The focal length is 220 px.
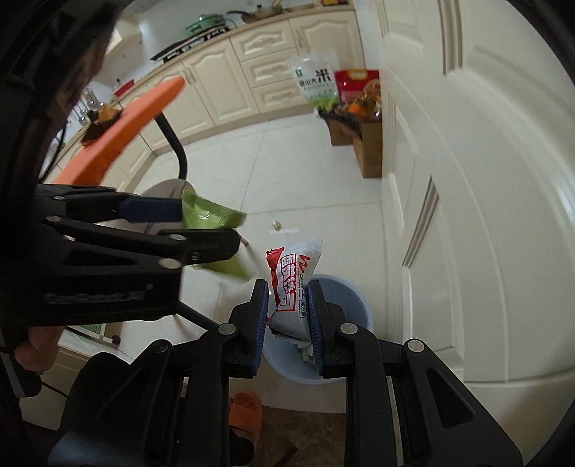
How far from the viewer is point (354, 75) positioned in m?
0.90

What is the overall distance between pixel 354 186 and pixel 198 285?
2.786 feet

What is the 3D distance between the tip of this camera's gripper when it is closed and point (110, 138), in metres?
0.23

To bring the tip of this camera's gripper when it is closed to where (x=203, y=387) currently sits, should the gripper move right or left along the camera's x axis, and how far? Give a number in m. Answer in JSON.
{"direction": "left", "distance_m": 0.024}

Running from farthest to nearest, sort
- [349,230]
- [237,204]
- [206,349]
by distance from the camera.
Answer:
[237,204]
[349,230]
[206,349]

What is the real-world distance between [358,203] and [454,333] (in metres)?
0.82

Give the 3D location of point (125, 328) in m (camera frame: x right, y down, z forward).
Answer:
(-0.835, 0.513, 0.858)

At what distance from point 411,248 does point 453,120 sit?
286 mm

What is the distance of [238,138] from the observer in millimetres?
1597

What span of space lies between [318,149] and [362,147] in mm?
414

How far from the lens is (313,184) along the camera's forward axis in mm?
1086

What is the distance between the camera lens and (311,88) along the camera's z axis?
1.25 meters

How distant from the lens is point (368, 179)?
100.7cm

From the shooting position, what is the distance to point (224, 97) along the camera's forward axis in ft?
4.81

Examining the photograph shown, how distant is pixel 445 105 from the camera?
0.15 metres

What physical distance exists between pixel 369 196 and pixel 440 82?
0.84 m

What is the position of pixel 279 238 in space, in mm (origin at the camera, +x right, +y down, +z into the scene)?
(-25, 32, 956)

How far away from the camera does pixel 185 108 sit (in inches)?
60.58

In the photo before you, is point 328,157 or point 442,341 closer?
point 442,341

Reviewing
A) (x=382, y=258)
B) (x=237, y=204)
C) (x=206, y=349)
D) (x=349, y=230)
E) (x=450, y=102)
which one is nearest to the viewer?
(x=206, y=349)

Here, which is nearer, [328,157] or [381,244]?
[381,244]

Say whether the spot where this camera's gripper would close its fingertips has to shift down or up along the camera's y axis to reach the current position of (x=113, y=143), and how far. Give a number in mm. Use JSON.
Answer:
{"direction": "up", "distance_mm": 125}

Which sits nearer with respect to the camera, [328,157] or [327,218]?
[327,218]

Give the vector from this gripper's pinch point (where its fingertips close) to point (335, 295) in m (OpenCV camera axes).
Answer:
(0.131, 0.133, 0.428)

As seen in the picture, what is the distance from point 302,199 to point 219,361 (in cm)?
101.1

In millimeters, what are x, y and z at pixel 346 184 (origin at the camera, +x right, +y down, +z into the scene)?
(300, -224, 1029)

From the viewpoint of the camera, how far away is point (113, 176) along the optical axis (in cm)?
146.0
